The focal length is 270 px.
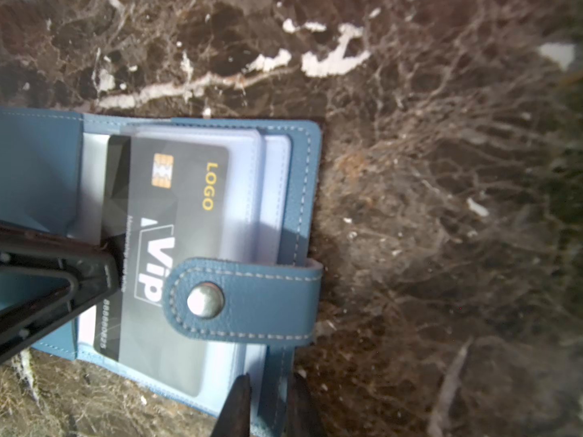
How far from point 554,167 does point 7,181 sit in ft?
0.651

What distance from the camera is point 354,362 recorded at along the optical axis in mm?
89

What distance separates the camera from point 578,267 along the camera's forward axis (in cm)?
7.7

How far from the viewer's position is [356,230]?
9.0 cm

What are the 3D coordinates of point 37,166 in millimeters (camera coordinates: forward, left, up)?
(108, 111, 21)

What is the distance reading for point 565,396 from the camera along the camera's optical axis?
77 millimetres

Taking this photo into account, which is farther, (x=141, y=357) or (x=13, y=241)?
(x=141, y=357)

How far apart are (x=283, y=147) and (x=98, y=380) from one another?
0.435ft

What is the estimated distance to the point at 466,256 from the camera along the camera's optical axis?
83mm

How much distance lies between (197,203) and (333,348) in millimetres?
65

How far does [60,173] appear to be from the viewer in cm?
10.7

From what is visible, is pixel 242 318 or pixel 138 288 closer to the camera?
pixel 242 318

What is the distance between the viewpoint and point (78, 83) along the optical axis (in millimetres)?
121

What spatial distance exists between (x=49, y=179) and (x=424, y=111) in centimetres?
14.5

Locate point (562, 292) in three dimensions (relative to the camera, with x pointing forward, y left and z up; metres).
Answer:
(0.077, -0.070, -0.018)

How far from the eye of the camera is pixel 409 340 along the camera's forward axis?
86 mm

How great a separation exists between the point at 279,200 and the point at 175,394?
7.9 centimetres

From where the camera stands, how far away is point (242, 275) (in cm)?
7.2

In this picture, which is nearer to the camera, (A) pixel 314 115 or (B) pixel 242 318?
(B) pixel 242 318

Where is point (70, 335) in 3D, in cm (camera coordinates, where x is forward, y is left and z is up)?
(10.9, 9.8, -4.9)

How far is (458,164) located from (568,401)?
65mm
